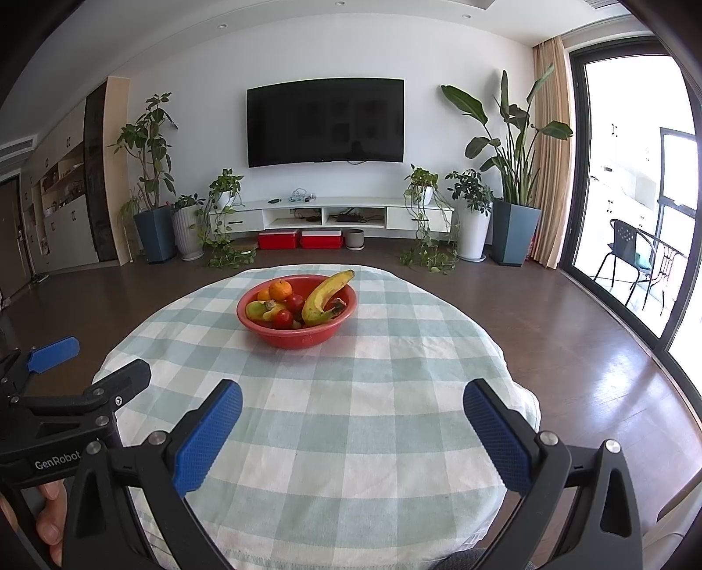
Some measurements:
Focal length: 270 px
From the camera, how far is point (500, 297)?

1.61 meters

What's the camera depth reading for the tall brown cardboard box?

not in the image

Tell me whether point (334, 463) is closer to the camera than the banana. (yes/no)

yes

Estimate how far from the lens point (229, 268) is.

1.98 meters

